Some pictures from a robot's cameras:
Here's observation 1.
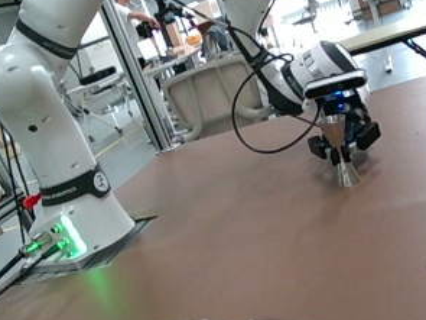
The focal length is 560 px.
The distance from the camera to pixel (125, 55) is 168.2 cm.
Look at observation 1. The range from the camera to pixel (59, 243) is 105.3 cm.
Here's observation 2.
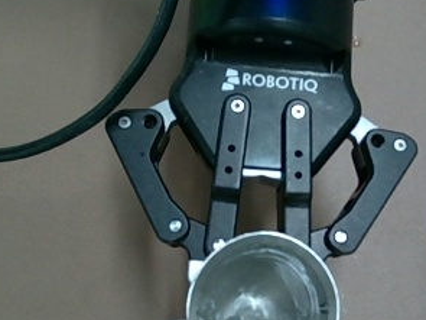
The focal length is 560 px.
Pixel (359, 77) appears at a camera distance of 36.5 cm.
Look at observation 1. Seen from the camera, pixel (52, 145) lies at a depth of 101.6 cm.
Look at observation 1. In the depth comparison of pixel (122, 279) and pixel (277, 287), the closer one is pixel (277, 287).
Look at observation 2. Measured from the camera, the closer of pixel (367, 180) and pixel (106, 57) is pixel (367, 180).
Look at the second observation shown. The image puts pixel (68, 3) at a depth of 39.9 cm.
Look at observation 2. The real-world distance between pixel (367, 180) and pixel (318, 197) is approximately 12.5 cm.
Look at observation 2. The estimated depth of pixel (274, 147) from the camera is 20.9 cm.
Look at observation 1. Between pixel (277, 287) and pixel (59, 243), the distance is 50.7 cm.
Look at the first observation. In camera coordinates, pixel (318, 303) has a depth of 62.4 cm.
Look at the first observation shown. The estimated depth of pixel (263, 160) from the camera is 125.8 cm.
